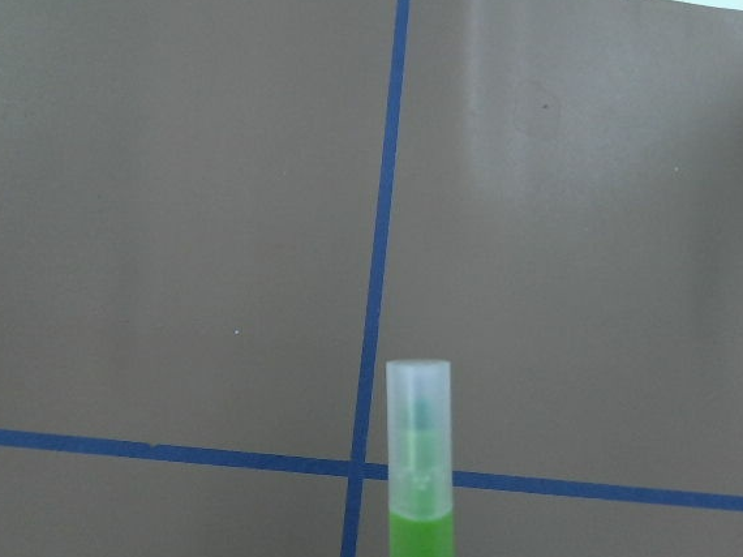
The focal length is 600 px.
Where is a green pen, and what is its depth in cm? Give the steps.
Position in the image: (421, 515)
Opposite edges: (389, 474), (452, 472)
Apparent size = √((452 - 389)² + (474 - 472)²) = 63 px
True size ≈ 1.6 cm
Distance = focal length × true size / apparent size = 600 × 1.6 / 63 = 15.2 cm
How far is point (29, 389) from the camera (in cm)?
39.5
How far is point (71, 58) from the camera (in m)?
0.45
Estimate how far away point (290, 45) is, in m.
0.47
